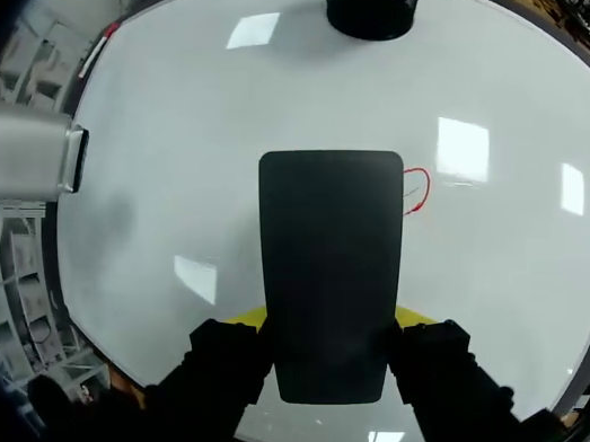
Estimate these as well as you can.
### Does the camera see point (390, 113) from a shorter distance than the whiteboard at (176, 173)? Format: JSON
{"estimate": true}

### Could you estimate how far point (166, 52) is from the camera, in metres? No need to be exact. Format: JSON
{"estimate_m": 0.21}

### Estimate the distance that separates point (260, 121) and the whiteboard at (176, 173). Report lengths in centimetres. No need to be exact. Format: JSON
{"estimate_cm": 9}

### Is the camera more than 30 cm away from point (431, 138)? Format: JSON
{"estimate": false}

